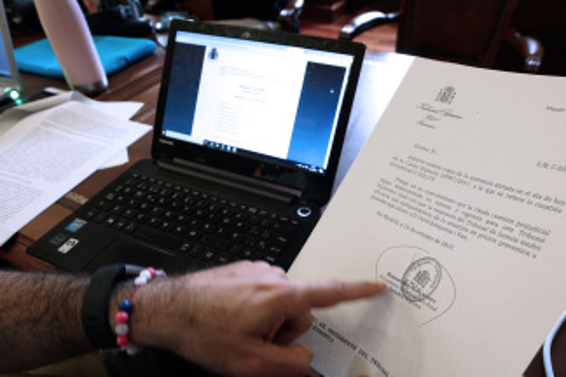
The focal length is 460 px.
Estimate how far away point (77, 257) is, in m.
0.496
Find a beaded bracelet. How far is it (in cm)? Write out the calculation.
Pixel: (130, 308)
Edges: (117, 346), (149, 267)
Span in pixels = √((149 - 117)² + (346 - 267)²) = 85 px
Physical span ≈ 7.6 cm
Distance from the camera = focal length × physical span / span in pixels = 460 × 7.6 / 85 = 41.1 cm
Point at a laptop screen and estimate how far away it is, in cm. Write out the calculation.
Pixel: (259, 95)
Edges: (165, 82), (348, 107)
Span in pixels = √((348 - 165)² + (107 - 82)²) = 185 px
Physical span ≈ 21.6 cm
Distance from the camera = focal length × physical span / span in pixels = 460 × 21.6 / 185 = 53.7 cm
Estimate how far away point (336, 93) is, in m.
0.498
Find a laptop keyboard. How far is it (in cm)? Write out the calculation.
Pixel: (193, 222)
Edges: (96, 201), (287, 243)
Span in pixels = √((287 - 96)² + (243 - 201)²) = 196 px
Physical span ≈ 22.1 cm
Distance from the camera = focal length × physical span / span in pixels = 460 × 22.1 / 196 = 51.9 cm
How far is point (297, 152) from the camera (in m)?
0.522
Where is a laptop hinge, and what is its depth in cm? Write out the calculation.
Pixel: (233, 180)
Edges: (158, 161), (296, 198)
Span in pixels = √((296 - 158)² + (198 - 161)²) = 143 px
Physical span ≈ 16.8 cm
Distance from the camera = focal length × physical span / span in pixels = 460 × 16.8 / 143 = 54.0 cm
